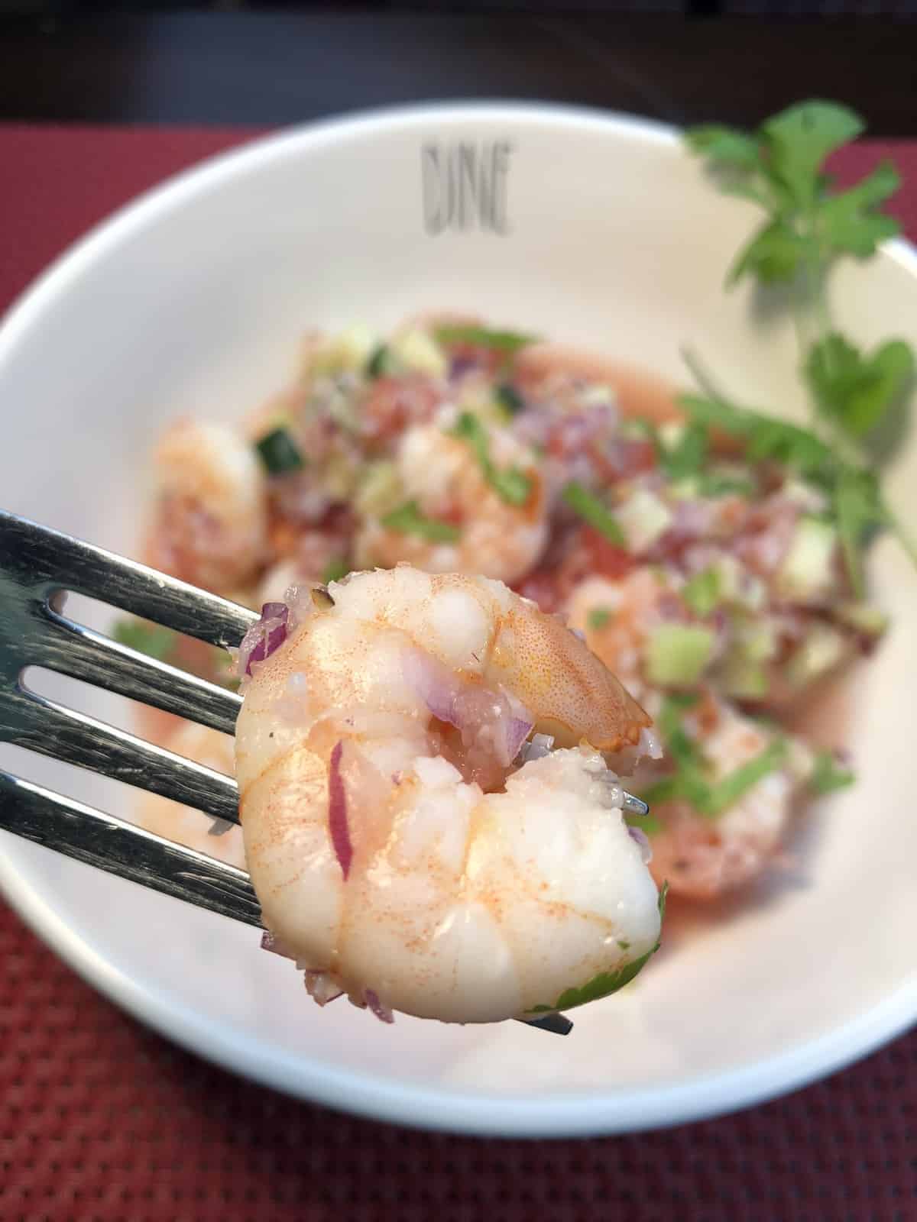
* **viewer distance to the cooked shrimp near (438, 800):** 15.1 cm
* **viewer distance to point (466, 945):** 14.9 cm
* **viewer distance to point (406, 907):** 14.9 cm
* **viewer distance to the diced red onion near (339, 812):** 15.1 cm
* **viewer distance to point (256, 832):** 15.3 cm
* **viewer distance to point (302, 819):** 15.2 cm
